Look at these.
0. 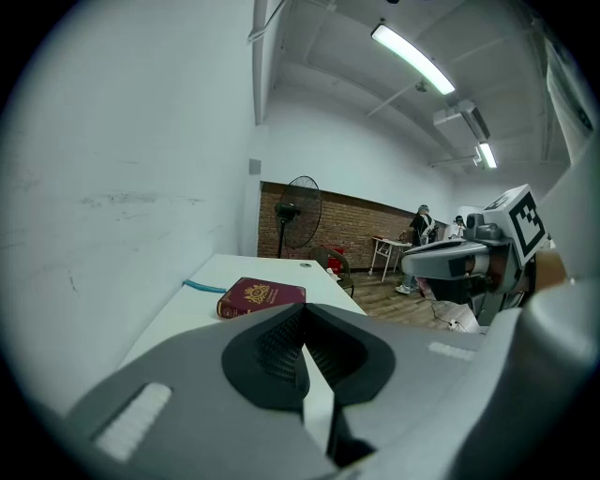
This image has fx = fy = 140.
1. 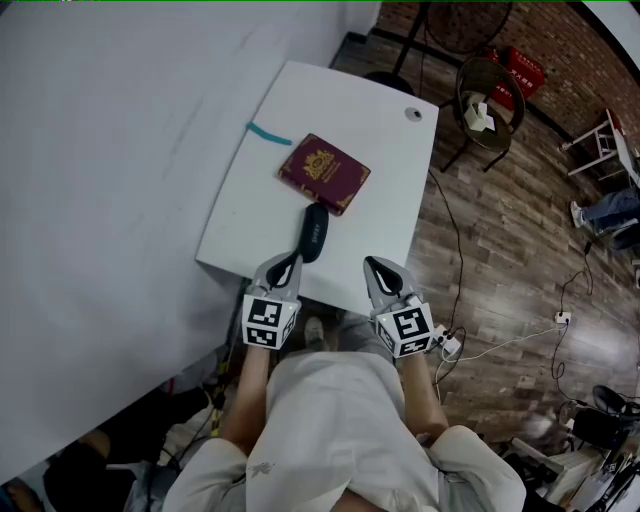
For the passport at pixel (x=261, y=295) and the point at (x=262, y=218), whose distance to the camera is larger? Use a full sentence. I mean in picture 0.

Of the passport at pixel (x=261, y=295) and the point at (x=262, y=218), the one with the larger depth is the point at (x=262, y=218).

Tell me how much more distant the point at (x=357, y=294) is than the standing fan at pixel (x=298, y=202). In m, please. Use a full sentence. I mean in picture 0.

The extra depth of the point at (x=357, y=294) over the standing fan at pixel (x=298, y=202) is 0.49 metres.

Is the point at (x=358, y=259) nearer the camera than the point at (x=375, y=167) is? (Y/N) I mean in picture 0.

N

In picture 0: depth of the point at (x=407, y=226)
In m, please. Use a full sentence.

Along the camera's viewing axis, the point at (x=407, y=226) is 2.89 metres out.

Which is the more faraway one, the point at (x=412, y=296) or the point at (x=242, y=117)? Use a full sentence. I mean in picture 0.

Between the point at (x=412, y=296) and the point at (x=242, y=117), the greater distance from the camera belongs to the point at (x=412, y=296).

